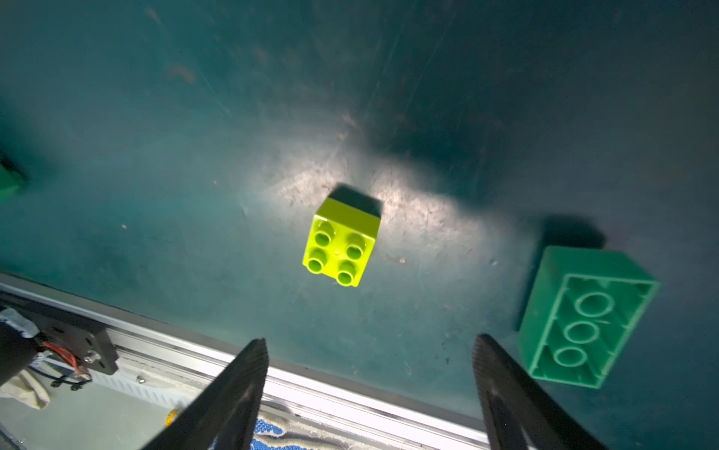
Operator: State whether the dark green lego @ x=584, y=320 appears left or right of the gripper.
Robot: right
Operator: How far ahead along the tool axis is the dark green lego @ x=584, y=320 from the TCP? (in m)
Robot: 0.015 m
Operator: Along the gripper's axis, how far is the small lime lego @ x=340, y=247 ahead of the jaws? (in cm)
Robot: 4.1 cm
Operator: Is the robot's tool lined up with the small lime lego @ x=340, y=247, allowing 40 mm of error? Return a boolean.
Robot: true
